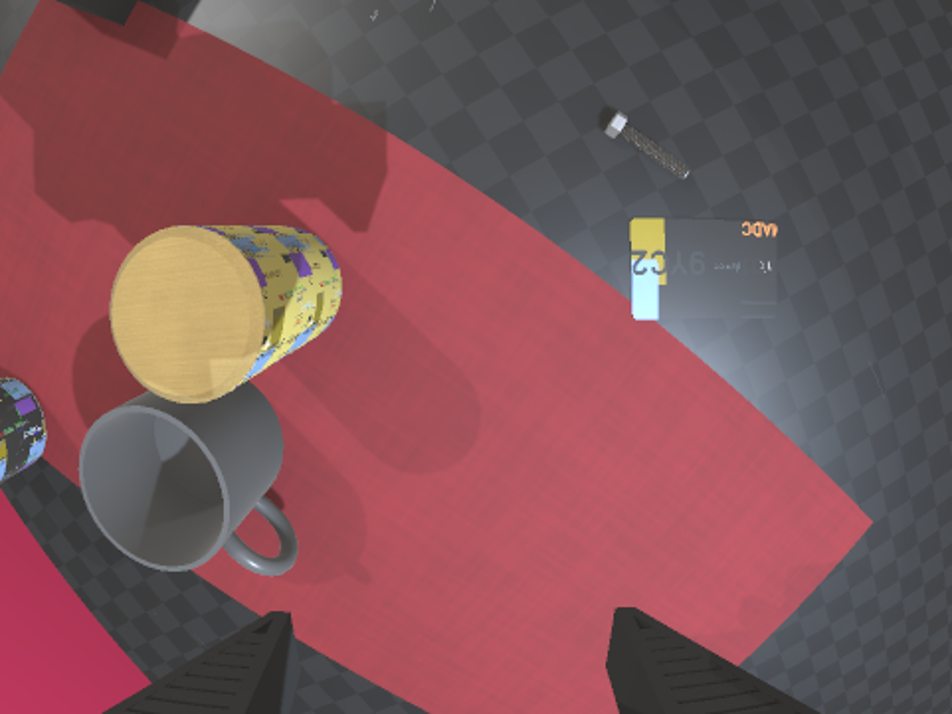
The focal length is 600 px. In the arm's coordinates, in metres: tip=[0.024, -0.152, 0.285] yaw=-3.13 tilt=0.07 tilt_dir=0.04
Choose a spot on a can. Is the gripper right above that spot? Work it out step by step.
Can: at (220, 305)
Spot straight below the gripper: (475, 402)
Error right in the image ≈ -0.084 m
Error up in the image ≈ 0.070 m
Image right, in the arm's axes = (cos(yaw), sin(yaw)) = (cos(-3.13), sin(-3.13)) = (-1.000, -0.012)
Image up, in the arm's axes = (-sin(yaw), cos(yaw)) = (0.012, -1.000)
Move = error right * image right + error up * image up = -0.084 * (-1.000, -0.012) + 0.070 * (0.012, -1.000) = (0.085, -0.069) m
Target = tip + move = (0.024, -0.152) + (0.085, -0.069) = (0.109, -0.221) m
Distance to move = sqrt(0.085^2 + (-0.069)^2) = 0.109 m
Lined up (within 0.02 m)? 0.109 >= 0.02, so no
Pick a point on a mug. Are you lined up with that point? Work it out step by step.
Mug: at (179, 485)
Spot straight below the gripper: (475, 402)
Error right in the image ≈ -0.186 m
Error up in the image ≈ -0.052 m
Image right, in the arm's axes = (cos(yaw), sin(yaw)) = (cos(-3.13), sin(-3.13)) = (-1.000, -0.012)
Image up, in the arm's axes = (-sin(yaw), cos(yaw)) = (0.012, -1.000)
Move = error right * image right + error up * image up = -0.186 * (-1.000, -0.012) + (-0.052) * (0.012, -1.000) = (0.185, 0.054) m
Target = tip + move = (0.024, -0.152) + (0.185, 0.054) = (0.209, -0.098) m
Distance to move = sqrt(0.185^2 + 0.054^2) = 0.193 m
Lined up (within 0.02 m)? 0.193 >= 0.02, so no
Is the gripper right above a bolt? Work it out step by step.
Bolt: at (646, 145)
Spot straight below the gripper: (475, 402)
Error right in the image ≈ 0.089 m
Error up in the image ≈ 0.139 m
Image right, in the arm's axes = (cos(yaw), sin(yaw)) = (cos(-3.13), sin(-3.13)) = (-1.000, -0.012)
Image up, in the arm's axes = (-sin(yaw), cos(yaw)) = (0.012, -1.000)
Move = error right * image right + error up * image up = 0.089 * (-1.000, -0.012) + 0.139 * (0.012, -1.000) = (-0.087, -0.140) m
Target = tip + move = (0.024, -0.152) + (-0.087, -0.140) = (-0.063, -0.292) m
Distance to move = sqrt((-0.087)^2 + (-0.140)^2) = 0.165 m
Lined up (within 0.02 m)? 0.165 >= 0.02, so no
